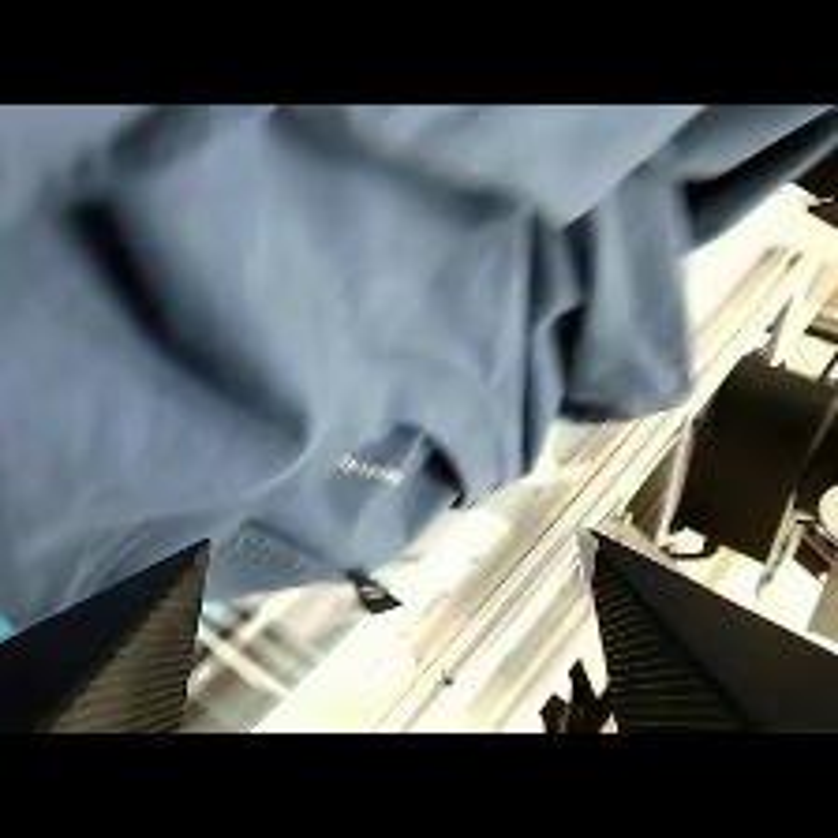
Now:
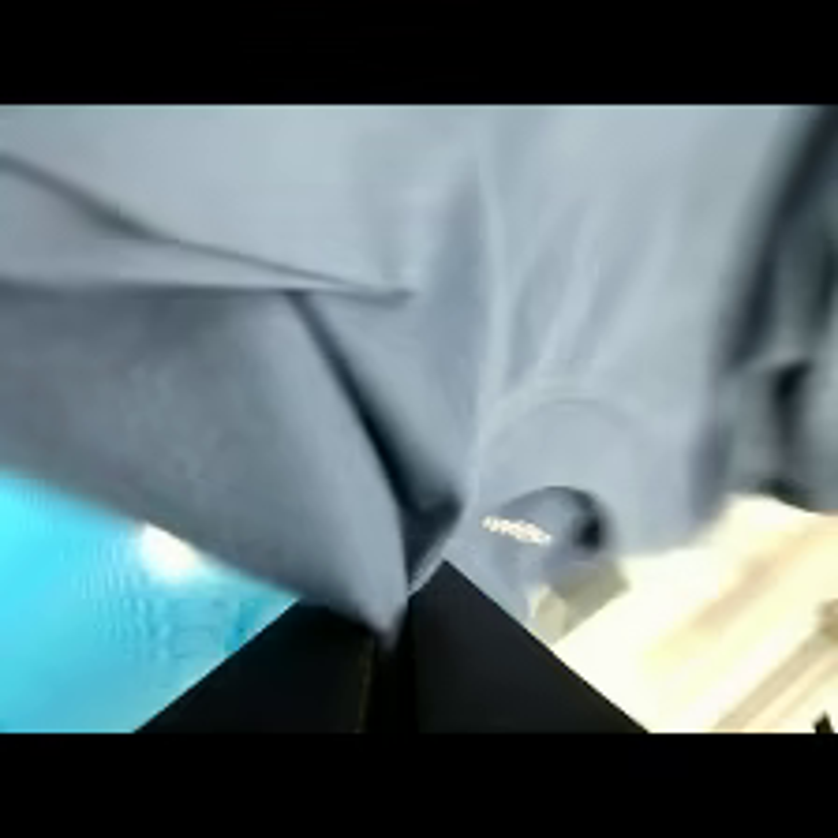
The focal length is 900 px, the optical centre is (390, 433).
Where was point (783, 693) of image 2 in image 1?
[553, 633]
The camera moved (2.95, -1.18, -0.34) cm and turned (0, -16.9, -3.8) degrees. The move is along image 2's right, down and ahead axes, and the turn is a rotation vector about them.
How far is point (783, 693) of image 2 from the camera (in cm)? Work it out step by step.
Match in image 1: (553, 633)
Lens distortion: small
Without the rotation = (553, 633) rotated by (0, 16.9, 3.8) degrees = (836, 675)
Shift in x = 836 − 783 = 53 px
Pixels from centre = 836 − 390 = 446 px
Depth = (focal length × move right − pixels from centre × move ahead) / shift = (900 × 2.95 − 446 × (-0.34)) / 53 = (2655 − (-151.64)) / 53 = 2806.64 / 53 = 53.0 cm
